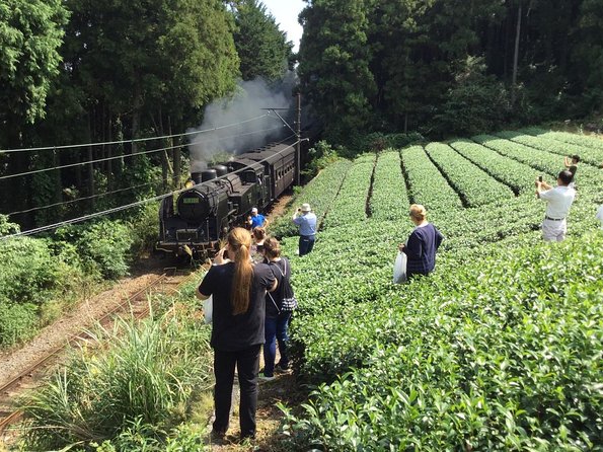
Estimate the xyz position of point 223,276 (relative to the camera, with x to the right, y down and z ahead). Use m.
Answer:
(-0.74, 0.48, 4.78)

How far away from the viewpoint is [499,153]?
27.4 m

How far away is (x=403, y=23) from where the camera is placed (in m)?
41.6

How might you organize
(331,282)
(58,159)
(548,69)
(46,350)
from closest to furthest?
(331,282) → (46,350) → (58,159) → (548,69)

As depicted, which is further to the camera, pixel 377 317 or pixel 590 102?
pixel 590 102

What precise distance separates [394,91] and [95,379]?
136ft

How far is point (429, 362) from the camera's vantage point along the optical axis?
406 centimetres

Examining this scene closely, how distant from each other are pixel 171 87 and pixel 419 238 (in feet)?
66.7

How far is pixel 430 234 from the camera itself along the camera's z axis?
22.7 feet

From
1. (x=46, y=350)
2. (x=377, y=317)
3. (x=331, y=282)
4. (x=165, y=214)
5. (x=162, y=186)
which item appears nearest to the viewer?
(x=377, y=317)

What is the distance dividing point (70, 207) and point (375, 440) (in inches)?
1045

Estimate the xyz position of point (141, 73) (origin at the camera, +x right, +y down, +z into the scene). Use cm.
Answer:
(-757, -722, 2372)

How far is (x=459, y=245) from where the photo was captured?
430 inches

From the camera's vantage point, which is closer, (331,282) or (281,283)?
(281,283)

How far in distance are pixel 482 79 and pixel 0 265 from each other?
134ft

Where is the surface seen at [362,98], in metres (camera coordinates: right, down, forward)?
(5.00, -10.44, 40.95)

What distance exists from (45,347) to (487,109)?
124 feet

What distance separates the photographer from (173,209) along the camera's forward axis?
64.6ft

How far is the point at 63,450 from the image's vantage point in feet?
15.3

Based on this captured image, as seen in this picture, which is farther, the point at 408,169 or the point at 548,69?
the point at 548,69

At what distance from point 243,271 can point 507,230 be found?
8619 millimetres

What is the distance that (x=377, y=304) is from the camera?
6841 millimetres

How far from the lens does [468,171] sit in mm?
22626
